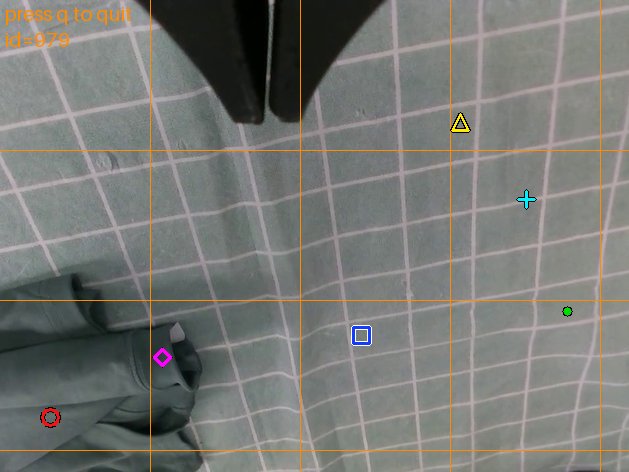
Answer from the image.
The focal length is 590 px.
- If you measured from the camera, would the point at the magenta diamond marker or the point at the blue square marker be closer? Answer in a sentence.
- Measured from the camera, the closer of the point at the magenta diamond marker and the point at the blue square marker is the point at the magenta diamond marker.
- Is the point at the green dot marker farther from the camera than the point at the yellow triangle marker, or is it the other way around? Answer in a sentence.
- Between the point at the green dot marker and the point at the yellow triangle marker, the more distant from the lens is the point at the green dot marker.
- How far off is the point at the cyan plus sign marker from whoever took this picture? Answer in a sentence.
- The point at the cyan plus sign marker sits 406 millimeters from the camera.
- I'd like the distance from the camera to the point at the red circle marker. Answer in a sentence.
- Measured from the camera, the point at the red circle marker is 410 millimeters away.
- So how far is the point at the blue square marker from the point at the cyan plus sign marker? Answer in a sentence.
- The Euclidean distance from the point at the blue square marker to the point at the cyan plus sign marker measures 155 millimeters.
